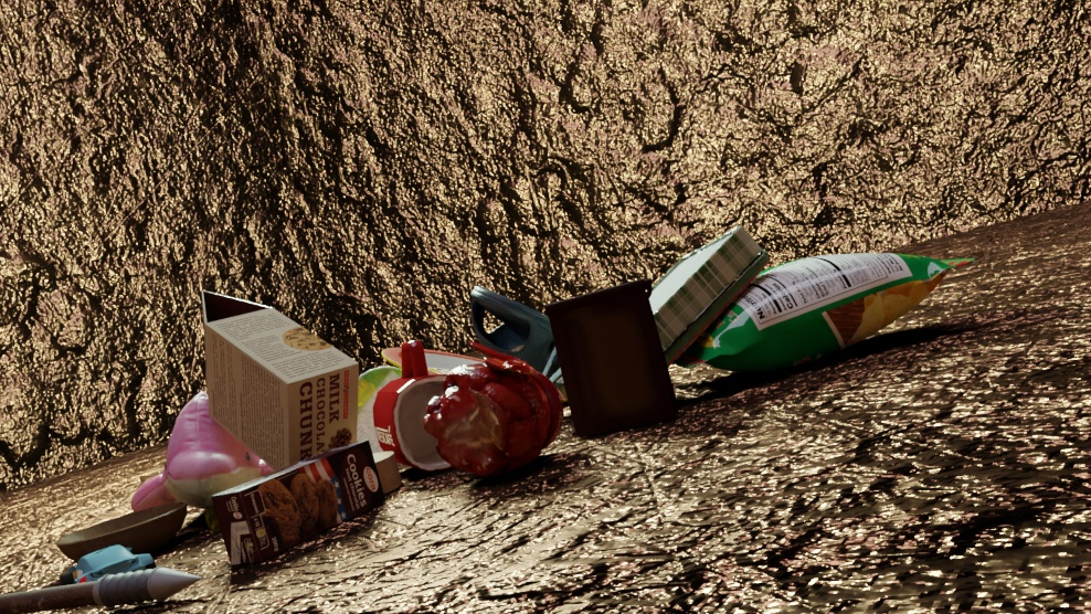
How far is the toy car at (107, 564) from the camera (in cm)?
77.9
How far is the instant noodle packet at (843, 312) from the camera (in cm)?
94.7
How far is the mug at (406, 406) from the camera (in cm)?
92.5
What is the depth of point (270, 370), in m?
0.880
